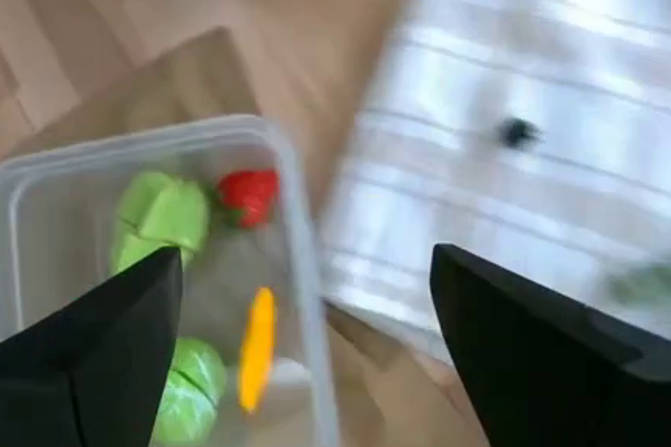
In image terms, the vertical direction the strawberry at (249, 186) must move to reach the green ball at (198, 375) is down.
In the image, the sideways direction toward the green ball for the gripper is left.
Direction to move the gripper sideways, away from the strawberry at (249, 186): right.
